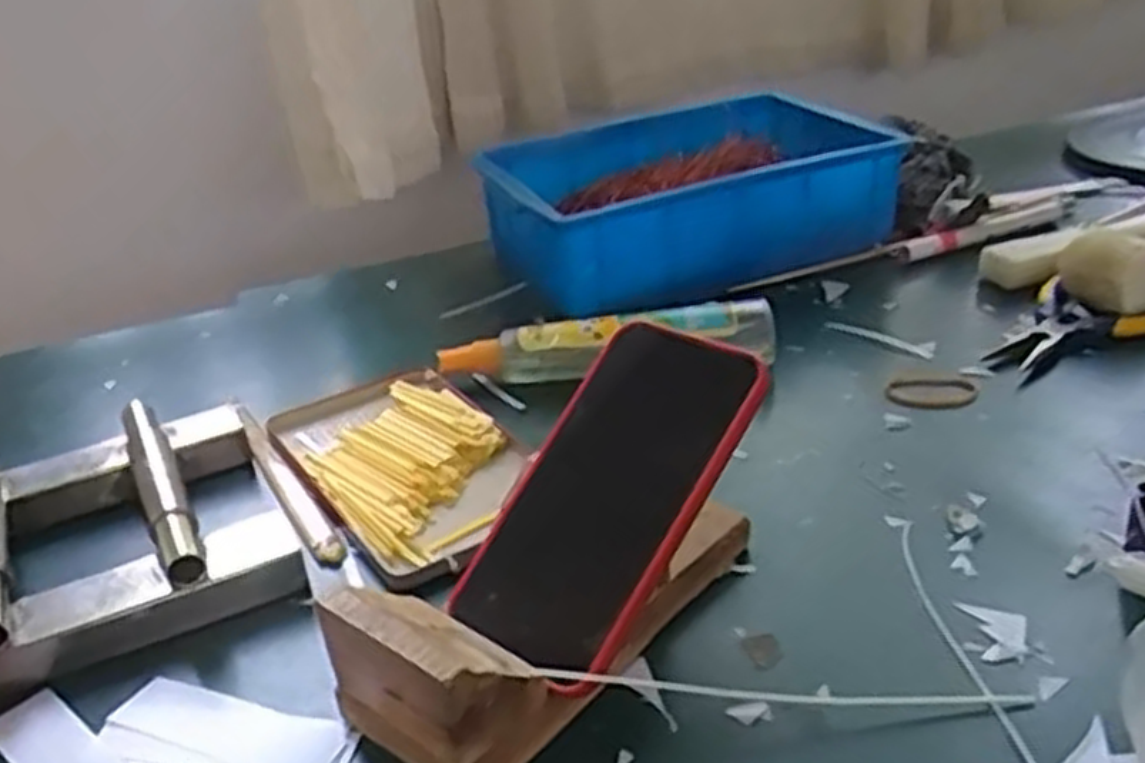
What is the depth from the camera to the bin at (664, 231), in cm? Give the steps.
Edges: (488, 232), (908, 152)
Actual size across the line of sight ≈ 33.2 cm
Size in pixels = √((908 − 488)² + (232 − 152)²) = 428 px
Focal length ≈ 1080 px
Distance = focal length × actual size ÷ size in pixels = 1080 × 33.2 ÷ 428 = 83.8 cm
